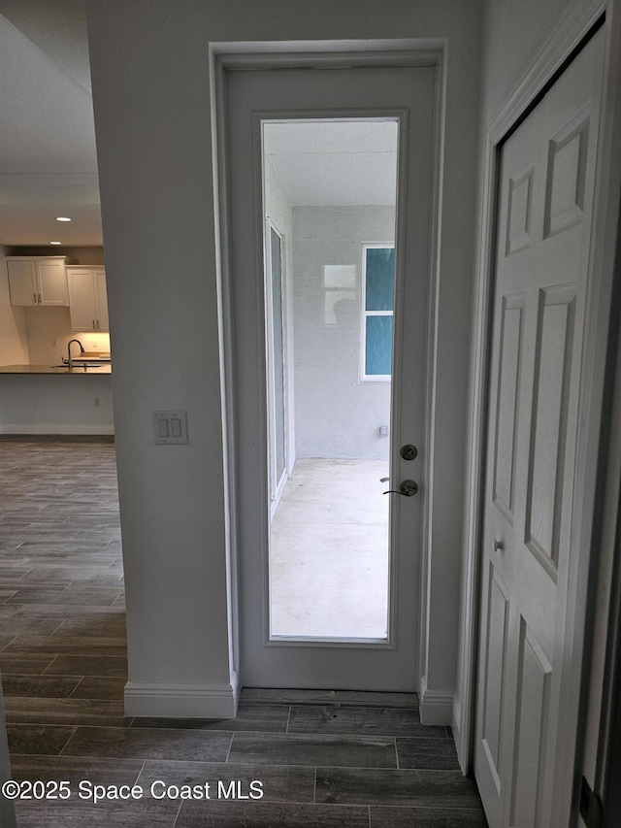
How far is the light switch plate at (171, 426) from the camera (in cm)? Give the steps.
Edge pixels: (153, 428), (188, 428)
True size ≈ 12.4 cm
Size in pixels = 188 - 153 = 35 px
Focal length ≈ 550 px
Distance from the camera = focal length × true size / size in pixels = 550 × 12.4 / 35 = 194.9 cm
